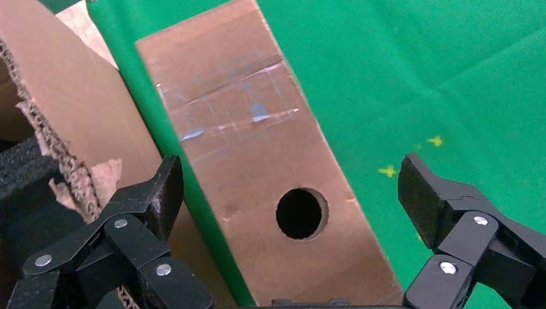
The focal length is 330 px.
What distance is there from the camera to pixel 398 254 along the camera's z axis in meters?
0.27

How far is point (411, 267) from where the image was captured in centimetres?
26.6

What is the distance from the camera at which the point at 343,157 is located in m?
0.26

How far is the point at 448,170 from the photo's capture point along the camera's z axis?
254 mm

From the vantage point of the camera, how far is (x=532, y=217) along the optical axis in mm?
255

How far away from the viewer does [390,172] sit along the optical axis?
0.859 ft

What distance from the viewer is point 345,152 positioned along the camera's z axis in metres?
0.26

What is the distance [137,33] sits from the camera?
0.894ft

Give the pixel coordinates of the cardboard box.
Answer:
[264,166]
